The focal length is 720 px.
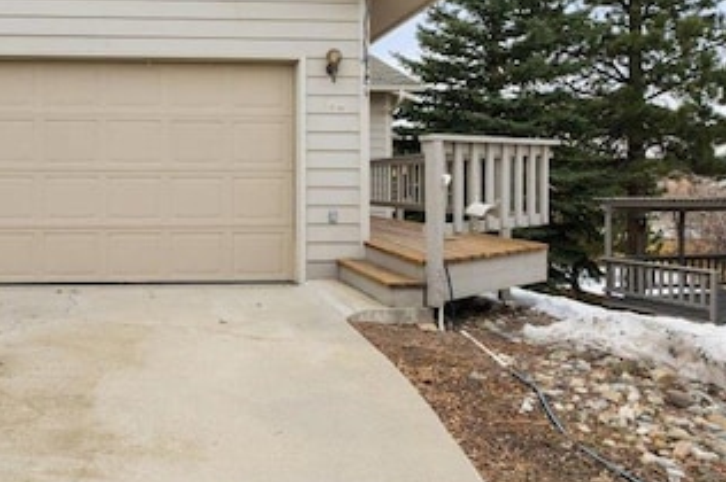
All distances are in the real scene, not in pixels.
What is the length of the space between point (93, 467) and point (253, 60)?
4167mm

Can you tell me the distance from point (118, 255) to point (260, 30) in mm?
2313

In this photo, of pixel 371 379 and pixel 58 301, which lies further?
pixel 58 301

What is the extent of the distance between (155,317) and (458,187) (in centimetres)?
242

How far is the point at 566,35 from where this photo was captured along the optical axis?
17.3 metres

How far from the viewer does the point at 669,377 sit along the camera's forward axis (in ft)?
14.5

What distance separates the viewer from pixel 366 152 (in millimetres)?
6445

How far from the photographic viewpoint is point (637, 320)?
5184 millimetres

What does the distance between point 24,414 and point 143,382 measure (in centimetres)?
66

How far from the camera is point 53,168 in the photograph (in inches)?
227

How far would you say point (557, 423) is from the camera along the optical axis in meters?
3.58

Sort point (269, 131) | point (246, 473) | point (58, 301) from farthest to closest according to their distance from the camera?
point (269, 131)
point (58, 301)
point (246, 473)

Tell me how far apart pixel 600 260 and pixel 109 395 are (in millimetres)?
13735

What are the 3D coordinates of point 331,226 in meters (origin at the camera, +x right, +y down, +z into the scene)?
(-0.29, -0.14, 6.38)

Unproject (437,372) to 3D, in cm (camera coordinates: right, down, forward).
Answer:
(37, 70, 420)

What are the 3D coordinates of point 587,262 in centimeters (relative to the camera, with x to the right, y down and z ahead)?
(492, 40, 1802)

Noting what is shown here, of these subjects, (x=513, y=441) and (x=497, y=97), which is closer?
(x=513, y=441)

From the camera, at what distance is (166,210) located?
6058mm

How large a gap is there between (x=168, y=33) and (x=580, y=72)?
14.1 meters

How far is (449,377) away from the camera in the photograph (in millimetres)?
4145

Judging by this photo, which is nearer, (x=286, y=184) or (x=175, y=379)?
(x=175, y=379)

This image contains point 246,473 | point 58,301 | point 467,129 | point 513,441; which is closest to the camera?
point 246,473

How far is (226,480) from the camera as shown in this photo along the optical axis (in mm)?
2705
